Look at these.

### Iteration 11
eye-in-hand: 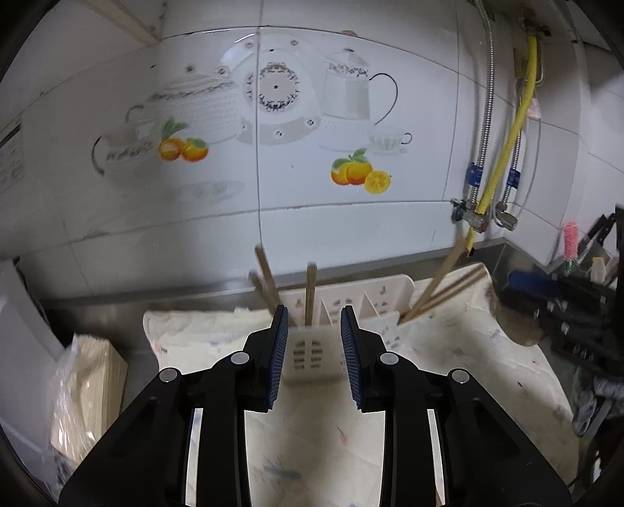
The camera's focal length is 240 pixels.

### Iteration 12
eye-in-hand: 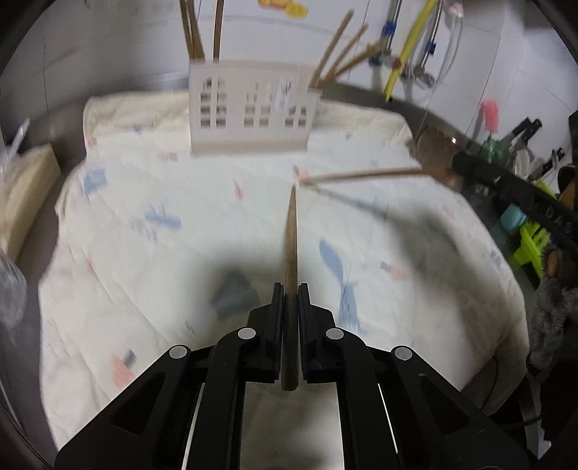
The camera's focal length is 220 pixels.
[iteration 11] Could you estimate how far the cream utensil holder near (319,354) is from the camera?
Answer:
11.2 inches
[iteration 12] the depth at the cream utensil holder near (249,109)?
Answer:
10.5 inches
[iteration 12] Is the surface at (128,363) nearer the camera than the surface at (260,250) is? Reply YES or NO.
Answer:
YES
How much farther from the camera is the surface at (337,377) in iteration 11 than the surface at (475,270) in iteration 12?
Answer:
3.4 inches
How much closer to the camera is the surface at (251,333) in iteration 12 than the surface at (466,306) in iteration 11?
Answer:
15.5 inches
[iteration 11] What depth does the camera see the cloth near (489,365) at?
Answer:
12.8 inches
